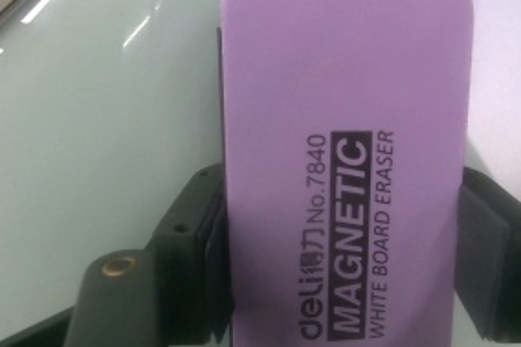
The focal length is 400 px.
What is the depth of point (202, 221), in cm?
7.5
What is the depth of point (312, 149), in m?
0.08
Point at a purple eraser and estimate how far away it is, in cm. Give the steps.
Pixel: (347, 35)
Edge pixels: (226, 175), (461, 175)
Apparent size = 461 - 226 = 235 px
Actual size ~ 4.9 cm
Distance from the camera = focal length * actual size / apparent size = 400 * 4.9 / 235 = 8.3 cm
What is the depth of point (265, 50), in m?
0.08
